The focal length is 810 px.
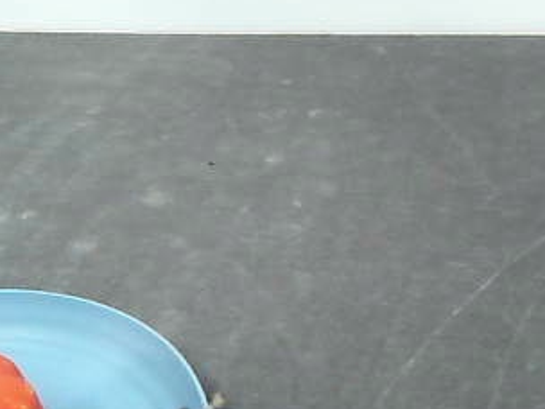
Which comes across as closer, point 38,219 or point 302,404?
point 302,404

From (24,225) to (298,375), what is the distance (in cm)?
20.2

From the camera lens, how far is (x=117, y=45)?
2.466 feet

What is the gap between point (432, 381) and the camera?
32.9cm

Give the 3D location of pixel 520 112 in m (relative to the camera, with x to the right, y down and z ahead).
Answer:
(0.168, -0.062, 0.577)

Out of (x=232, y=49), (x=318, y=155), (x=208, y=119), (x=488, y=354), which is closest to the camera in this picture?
(x=488, y=354)

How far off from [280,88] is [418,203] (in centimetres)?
20.7

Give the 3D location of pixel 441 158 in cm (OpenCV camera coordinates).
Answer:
(10.4, -2.8, 51.6)

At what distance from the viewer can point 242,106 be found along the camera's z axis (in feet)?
1.987

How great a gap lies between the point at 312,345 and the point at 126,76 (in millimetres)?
387

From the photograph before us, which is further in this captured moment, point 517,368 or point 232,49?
point 232,49

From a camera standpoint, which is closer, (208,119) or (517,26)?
(208,119)

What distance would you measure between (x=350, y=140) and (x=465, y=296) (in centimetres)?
18.6

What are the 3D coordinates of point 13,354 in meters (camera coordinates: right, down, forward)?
(-0.111, 0.064, 0.336)

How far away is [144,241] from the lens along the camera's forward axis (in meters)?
0.433

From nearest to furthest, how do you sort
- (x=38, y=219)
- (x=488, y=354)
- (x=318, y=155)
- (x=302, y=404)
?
(x=302, y=404), (x=488, y=354), (x=38, y=219), (x=318, y=155)

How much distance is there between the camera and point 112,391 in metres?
0.317

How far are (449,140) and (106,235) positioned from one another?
233mm

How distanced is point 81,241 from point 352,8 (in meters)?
0.411

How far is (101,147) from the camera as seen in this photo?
0.546m

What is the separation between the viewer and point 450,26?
2.444 ft

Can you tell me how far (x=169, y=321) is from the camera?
36.8cm

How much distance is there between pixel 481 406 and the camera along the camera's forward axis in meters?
0.316
